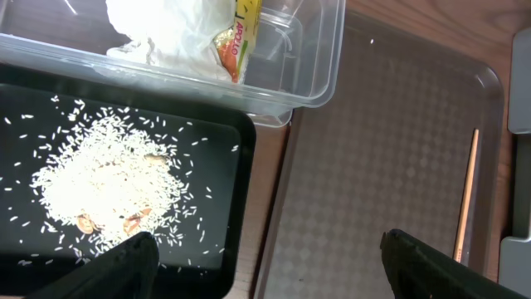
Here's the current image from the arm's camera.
Operator: Needed: the hand-frame displacement taking the fingertips to the black tray @ (28,86). In meters, please.
Robot: left 0.236, up 0.012, forward 0.193
